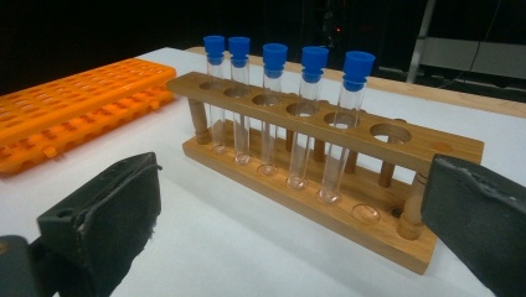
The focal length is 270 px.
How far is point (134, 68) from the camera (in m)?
0.409
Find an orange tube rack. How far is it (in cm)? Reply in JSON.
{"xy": [57, 114], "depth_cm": 29.5}
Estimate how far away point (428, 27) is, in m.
1.425
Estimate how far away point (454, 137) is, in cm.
15.1
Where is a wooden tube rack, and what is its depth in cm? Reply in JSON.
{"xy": [374, 217], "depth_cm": 19.7}
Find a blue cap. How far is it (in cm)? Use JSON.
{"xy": [314, 53], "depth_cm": 16.2}
